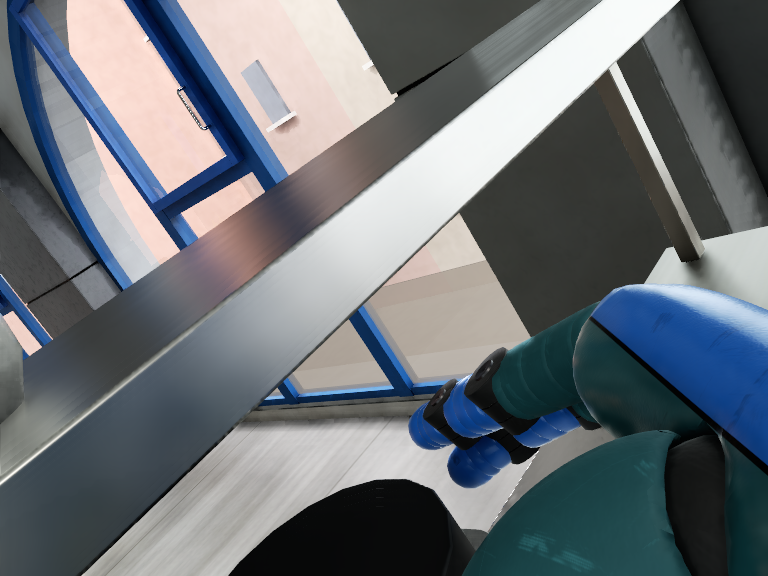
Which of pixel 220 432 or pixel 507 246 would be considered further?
pixel 507 246

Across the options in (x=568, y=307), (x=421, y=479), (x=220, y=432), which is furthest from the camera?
(x=421, y=479)

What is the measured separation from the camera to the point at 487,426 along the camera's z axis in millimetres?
176

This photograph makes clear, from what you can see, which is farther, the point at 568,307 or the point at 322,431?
the point at 322,431

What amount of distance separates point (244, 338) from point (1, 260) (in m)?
4.786

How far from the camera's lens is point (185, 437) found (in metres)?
0.180

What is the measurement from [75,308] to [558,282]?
3270 mm

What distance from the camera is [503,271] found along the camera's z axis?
5.748ft

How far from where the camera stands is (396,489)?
0.619 feet

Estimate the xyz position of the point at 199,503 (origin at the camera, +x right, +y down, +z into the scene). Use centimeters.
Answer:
(-89.3, 104.3, 338.2)

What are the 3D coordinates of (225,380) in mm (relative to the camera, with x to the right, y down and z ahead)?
(-43, 25, 190)

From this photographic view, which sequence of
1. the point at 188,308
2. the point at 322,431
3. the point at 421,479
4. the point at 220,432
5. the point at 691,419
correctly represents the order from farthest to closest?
the point at 322,431, the point at 421,479, the point at 188,308, the point at 220,432, the point at 691,419

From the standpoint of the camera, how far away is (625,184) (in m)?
1.419

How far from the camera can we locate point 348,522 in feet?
0.615

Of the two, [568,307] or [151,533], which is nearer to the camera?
[568,307]

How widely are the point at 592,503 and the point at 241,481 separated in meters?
3.449

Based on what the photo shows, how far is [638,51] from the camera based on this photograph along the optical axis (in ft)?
4.117

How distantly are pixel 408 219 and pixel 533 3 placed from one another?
1220mm

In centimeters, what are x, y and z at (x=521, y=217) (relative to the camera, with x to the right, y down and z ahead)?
(31.9, -16.4, 162.2)

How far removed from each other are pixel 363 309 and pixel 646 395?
2678 millimetres

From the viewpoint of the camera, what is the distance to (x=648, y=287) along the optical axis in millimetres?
122

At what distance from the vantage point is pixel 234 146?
102.44 inches

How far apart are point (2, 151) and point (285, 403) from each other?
80.17 inches
